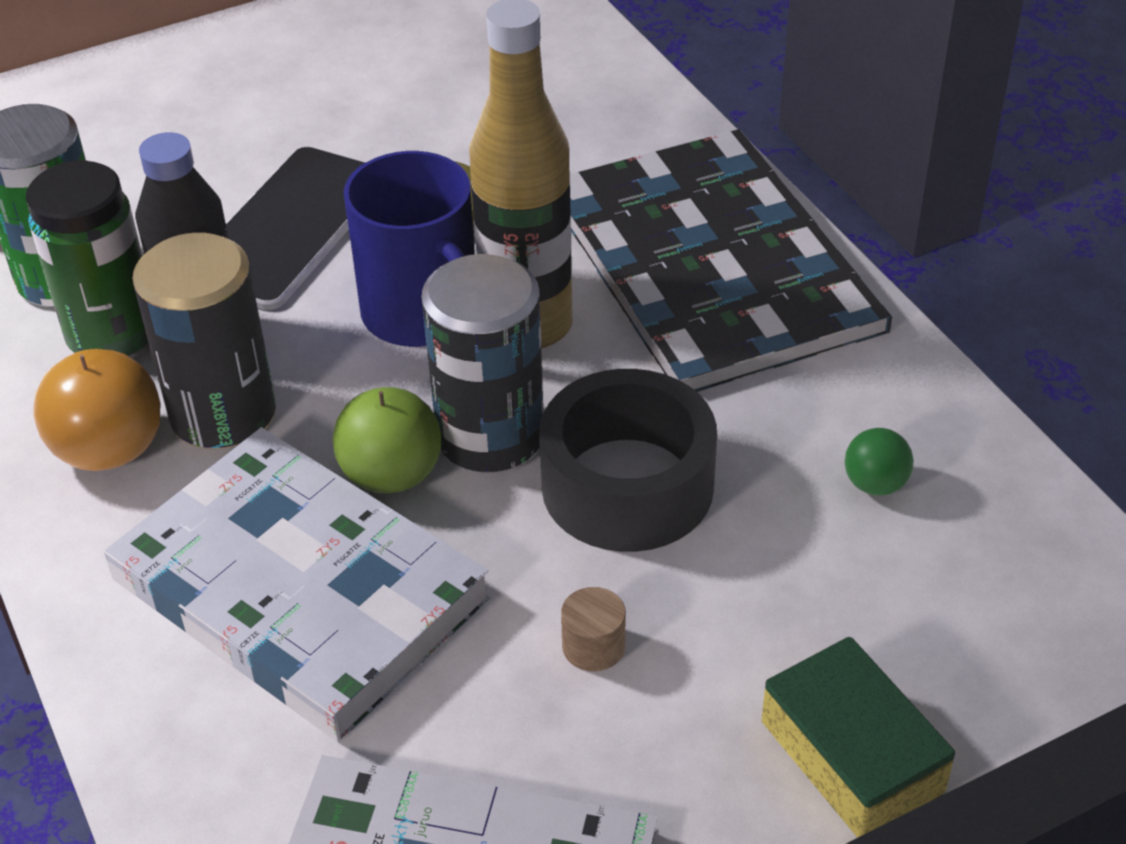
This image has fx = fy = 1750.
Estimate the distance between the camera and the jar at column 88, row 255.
105.3 cm
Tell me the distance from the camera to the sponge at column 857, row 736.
86.7 cm
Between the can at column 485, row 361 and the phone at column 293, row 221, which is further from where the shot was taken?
the phone
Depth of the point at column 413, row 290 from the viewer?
109.0 cm
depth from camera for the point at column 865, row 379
109.7 cm
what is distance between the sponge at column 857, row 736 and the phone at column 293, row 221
55.7 cm
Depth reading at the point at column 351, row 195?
109.2 cm
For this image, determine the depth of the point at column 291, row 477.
101.3 cm
